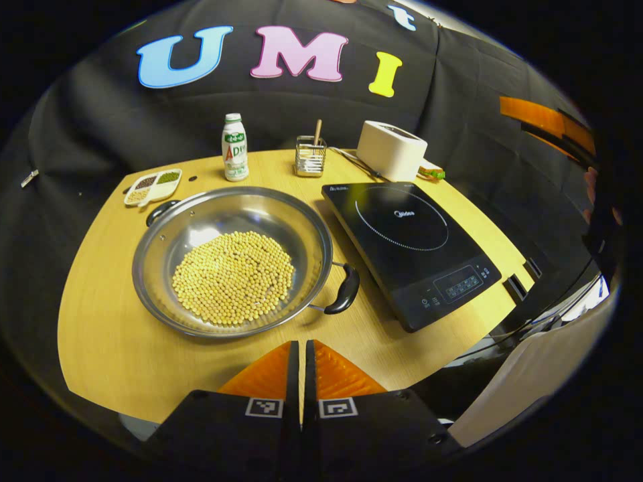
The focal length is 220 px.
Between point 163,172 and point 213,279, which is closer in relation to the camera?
point 213,279

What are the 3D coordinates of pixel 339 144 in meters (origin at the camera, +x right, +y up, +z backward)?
(0.080, 0.445, -0.795)

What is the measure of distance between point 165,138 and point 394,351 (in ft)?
2.953

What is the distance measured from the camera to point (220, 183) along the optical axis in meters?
0.499

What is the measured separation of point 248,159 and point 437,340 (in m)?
0.723

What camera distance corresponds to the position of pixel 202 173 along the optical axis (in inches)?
20.85

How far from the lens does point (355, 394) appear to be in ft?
0.228

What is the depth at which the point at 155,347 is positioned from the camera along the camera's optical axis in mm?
186

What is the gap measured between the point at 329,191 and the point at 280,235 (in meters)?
0.152

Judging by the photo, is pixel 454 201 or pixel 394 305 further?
pixel 454 201

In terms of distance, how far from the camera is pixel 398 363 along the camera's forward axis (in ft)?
0.748

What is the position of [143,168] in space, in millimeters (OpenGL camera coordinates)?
(-634, 308, -530)

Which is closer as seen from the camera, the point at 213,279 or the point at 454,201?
the point at 213,279

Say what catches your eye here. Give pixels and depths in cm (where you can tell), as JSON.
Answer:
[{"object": "black induction cooktop", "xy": [409, 241], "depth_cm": 34.2}, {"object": "white toaster", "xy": [390, 150], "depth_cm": 53.7}, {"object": "wide steel pot", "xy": [232, 201], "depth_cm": 34.2}, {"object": "white bottle", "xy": [235, 147], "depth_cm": 43.4}, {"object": "wire holder", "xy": [310, 155]}]

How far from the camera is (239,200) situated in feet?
1.135

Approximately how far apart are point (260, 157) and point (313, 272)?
540 mm

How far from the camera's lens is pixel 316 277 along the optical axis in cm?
26.3

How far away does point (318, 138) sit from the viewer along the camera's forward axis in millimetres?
551
